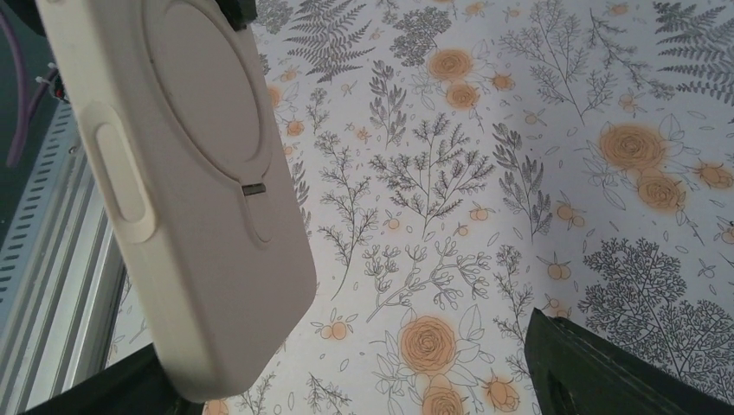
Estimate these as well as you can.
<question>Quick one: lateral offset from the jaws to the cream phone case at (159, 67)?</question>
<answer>Around 0.047 metres to the left.</answer>
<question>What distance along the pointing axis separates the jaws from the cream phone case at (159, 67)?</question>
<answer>I'd say 0.012 metres.</answer>
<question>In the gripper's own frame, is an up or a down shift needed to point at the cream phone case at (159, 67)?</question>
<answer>Move the gripper up.</answer>
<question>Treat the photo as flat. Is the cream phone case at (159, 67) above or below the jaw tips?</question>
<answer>In the photo, the cream phone case at (159, 67) is above the jaw tips.</answer>
